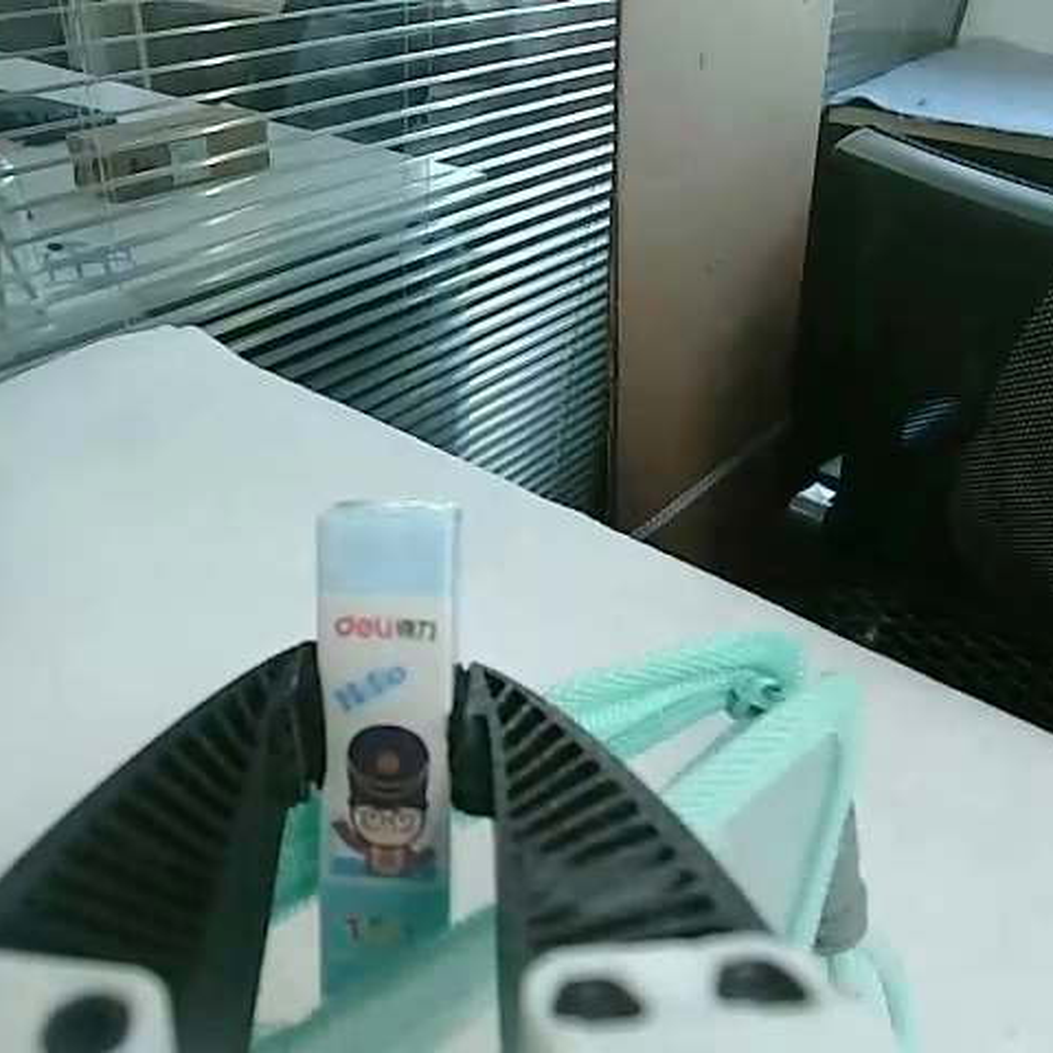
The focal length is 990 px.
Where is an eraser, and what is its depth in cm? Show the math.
Location: (389, 582)
Endpoints: (388, 501), (388, 950)
Size in pixels = 950 − 501 = 449 px
Real size ≈ 6.3 cm
Distance from the camera = focal length × real size ÷ size in pixels = 990 × 6.3 ÷ 449 = 13.9 cm
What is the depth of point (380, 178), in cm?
85.2
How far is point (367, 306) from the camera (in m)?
0.90
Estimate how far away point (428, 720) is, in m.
0.13
